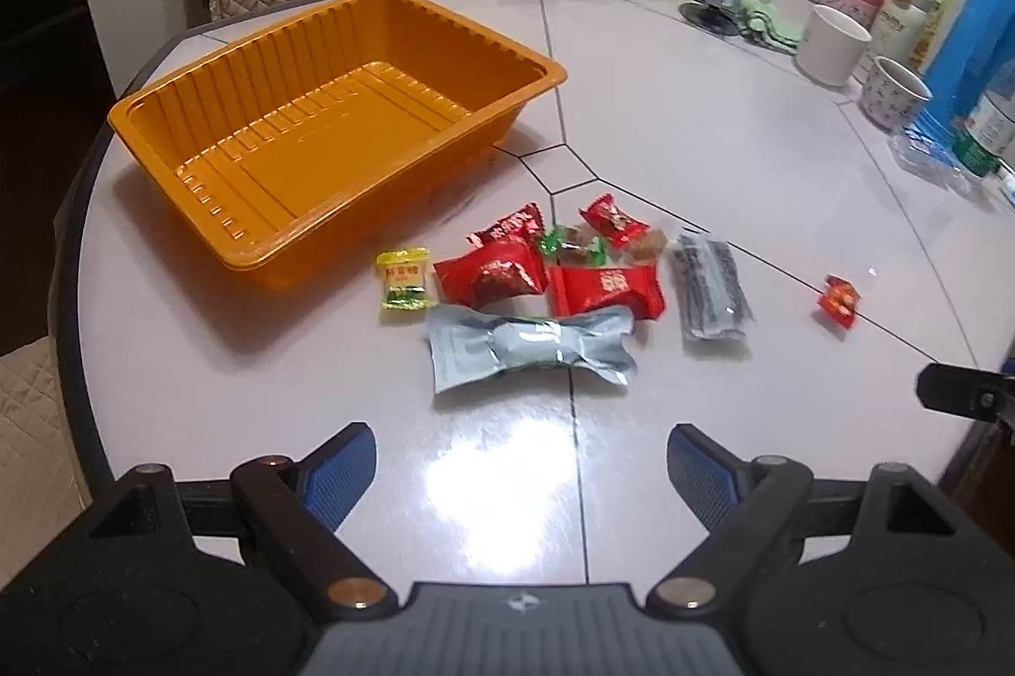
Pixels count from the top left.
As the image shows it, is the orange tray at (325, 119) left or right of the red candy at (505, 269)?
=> left
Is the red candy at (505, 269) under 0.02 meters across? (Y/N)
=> N
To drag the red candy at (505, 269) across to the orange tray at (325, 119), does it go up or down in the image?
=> up
